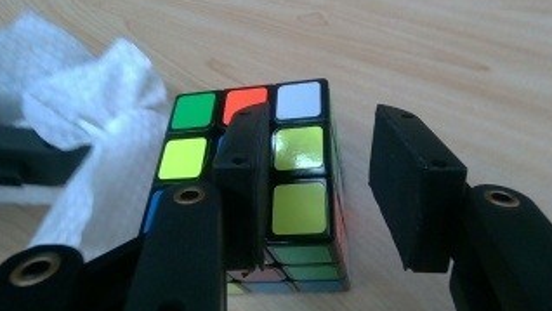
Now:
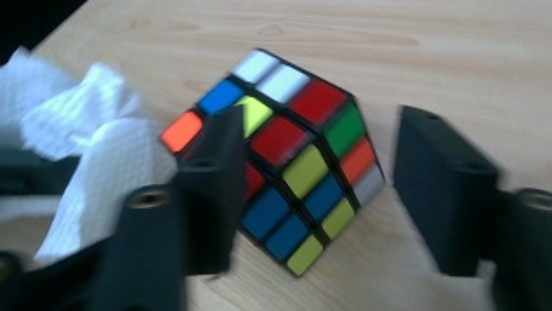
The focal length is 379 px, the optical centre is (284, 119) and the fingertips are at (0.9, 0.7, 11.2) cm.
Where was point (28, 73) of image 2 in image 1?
[37, 37]
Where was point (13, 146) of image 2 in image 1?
[5, 123]
